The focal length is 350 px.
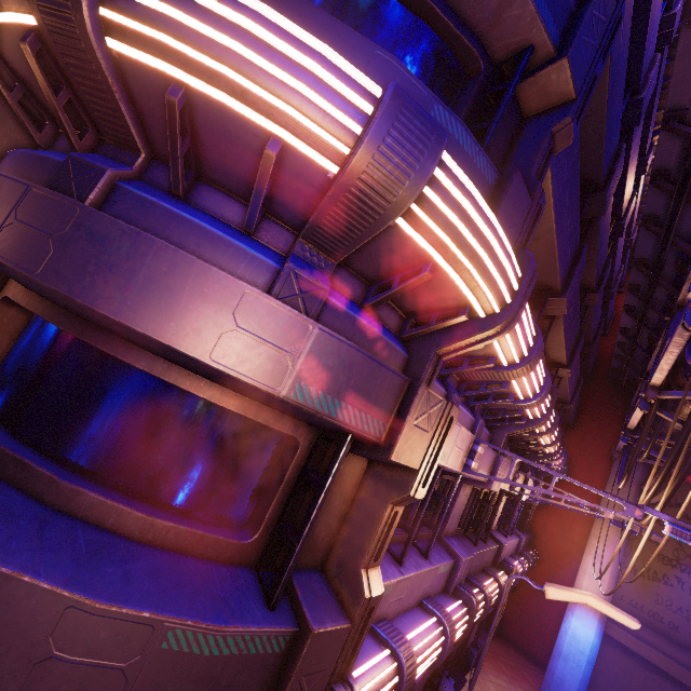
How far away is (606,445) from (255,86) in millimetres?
23334

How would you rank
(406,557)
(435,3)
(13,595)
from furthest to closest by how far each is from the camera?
(406,557) → (435,3) → (13,595)

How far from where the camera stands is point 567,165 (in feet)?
19.2

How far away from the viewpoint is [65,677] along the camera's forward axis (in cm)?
219

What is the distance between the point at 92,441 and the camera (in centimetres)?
298

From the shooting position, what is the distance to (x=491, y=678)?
13.9 m

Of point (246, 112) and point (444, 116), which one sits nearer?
point (246, 112)

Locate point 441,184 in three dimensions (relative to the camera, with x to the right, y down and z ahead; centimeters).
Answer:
(74, -125, 268)

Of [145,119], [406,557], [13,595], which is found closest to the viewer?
[13,595]

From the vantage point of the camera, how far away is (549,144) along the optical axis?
4191 mm

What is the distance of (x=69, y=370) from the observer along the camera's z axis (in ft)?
10.2

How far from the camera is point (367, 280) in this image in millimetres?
3568

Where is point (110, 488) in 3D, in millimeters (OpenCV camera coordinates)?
(-2001, 1219, 2943)

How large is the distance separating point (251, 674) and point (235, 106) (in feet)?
13.9

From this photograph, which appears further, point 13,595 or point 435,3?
point 435,3

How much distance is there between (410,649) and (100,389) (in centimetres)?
490

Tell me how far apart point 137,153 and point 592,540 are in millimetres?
19769

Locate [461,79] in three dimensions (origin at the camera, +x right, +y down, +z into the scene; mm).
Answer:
(1407, -3226, 4188)

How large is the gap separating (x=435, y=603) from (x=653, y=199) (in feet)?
34.5

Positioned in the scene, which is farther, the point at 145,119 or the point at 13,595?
the point at 145,119

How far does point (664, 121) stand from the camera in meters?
6.93

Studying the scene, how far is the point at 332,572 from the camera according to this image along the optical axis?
3.49 metres

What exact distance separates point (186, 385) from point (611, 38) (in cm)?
671
